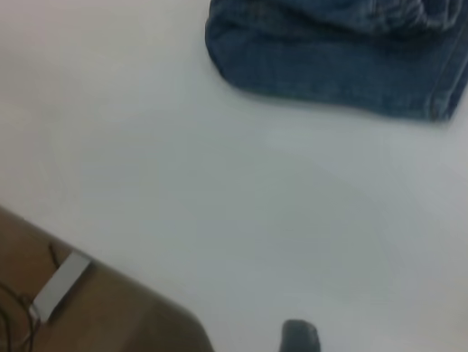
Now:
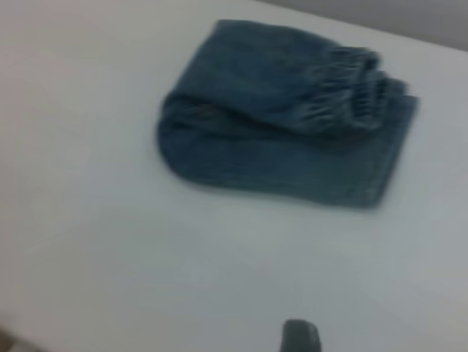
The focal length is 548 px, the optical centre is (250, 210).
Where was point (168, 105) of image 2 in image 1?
[218, 2]
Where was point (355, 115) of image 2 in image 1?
[427, 11]
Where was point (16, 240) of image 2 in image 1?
[66, 150]
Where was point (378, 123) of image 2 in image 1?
[453, 21]
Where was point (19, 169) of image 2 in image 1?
[65, 75]
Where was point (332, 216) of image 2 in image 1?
[395, 129]
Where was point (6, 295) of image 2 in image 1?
[60, 207]
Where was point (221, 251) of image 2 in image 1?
[274, 166]
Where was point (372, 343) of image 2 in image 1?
[432, 266]
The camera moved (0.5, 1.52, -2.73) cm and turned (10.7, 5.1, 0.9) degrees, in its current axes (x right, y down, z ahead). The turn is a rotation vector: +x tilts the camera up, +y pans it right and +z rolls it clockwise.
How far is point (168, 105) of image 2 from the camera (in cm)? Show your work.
In image 1: (218, 2)
Lens distortion: small
With the camera's turn undone = (218, 2) rotated by (-10.7, -5.1, -0.9) degrees = (169, 112)
Shift in y = 112 - 105 = 7 px, too small to triangulate
Depth by eye ≈ 64.0 cm
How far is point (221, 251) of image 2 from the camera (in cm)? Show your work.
In image 1: (274, 166)
Lens distortion: small
With the camera's turn undone = (274, 166) rotated by (-10.7, -5.1, -0.9) degrees = (225, 269)
Shift in y = 269 - 251 = 18 px
Pixels from centre = 269 - 210 = 59 px
Depth = (focal length × move down - pixels from centre × move ahead) / shift = (548 × 1.52 - 59 × (-2.73)) / 18 = (832.96 - (-161.07)) / 18 = 994.03 / 18 = 55.2 cm
